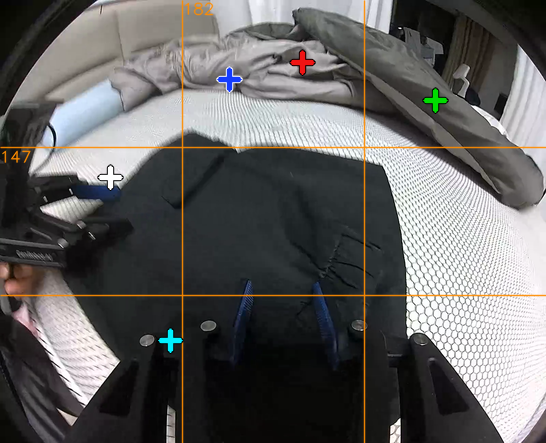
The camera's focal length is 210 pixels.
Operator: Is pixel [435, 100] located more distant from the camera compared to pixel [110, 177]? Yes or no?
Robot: yes
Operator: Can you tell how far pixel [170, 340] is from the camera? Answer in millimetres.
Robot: 64
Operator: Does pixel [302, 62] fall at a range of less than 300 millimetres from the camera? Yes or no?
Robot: no
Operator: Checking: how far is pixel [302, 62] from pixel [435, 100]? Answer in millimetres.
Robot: 366
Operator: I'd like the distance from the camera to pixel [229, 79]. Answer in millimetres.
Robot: 507
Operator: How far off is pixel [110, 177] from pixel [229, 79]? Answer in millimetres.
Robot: 466
